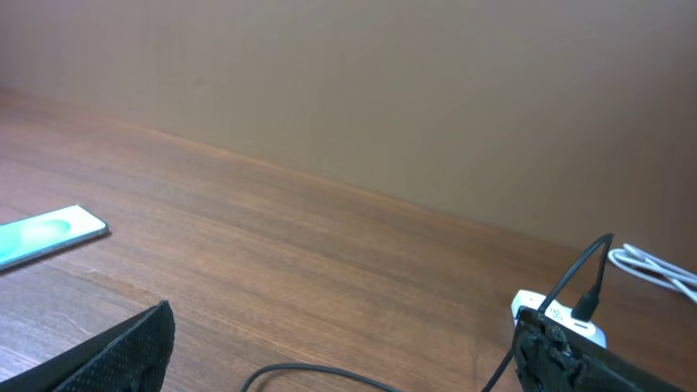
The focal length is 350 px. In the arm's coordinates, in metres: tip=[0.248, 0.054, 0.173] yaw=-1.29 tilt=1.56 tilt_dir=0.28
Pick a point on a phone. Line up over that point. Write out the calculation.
Phone: at (45, 235)
Where the gripper would land: below the image
Gap right in the image: about -0.285 m
Gap up in the image: about 0.238 m
Image right, in the arm's axes = (cos(yaw), sin(yaw)) = (cos(-1.29), sin(-1.29)) = (0.277, -0.961)
Image up, in the arm's axes = (-sin(yaw), cos(yaw)) = (0.961, 0.277)
Move = gap right * image right + gap up * image up = -0.285 * (0.277, -0.961) + 0.238 * (0.961, 0.277) = (0.150, 0.340) m
New position = tip + move = (0.248, 0.054) + (0.150, 0.340) = (0.398, 0.394) m
Distance to move = sqrt(0.150^2 + 0.340^2) = 0.372 m
Lined up before the move (within 0.02 m)? 0.372 >= 0.02, so no
